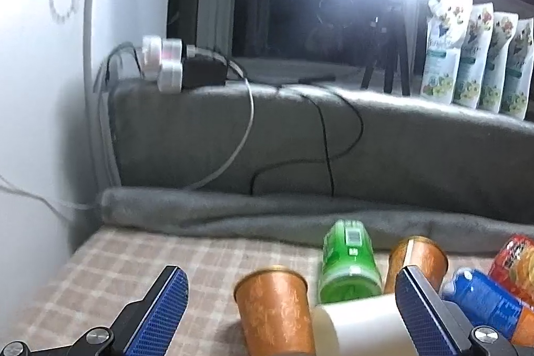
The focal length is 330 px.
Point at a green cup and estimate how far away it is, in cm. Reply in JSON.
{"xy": [349, 274], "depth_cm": 29.8}
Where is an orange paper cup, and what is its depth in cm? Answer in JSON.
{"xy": [422, 252], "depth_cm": 32.5}
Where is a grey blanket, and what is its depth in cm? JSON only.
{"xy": [299, 219], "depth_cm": 44.1}
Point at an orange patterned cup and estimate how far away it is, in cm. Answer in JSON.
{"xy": [270, 297], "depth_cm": 26.2}
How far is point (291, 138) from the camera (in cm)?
43.9
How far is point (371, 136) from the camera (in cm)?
43.2
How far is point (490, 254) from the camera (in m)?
0.429
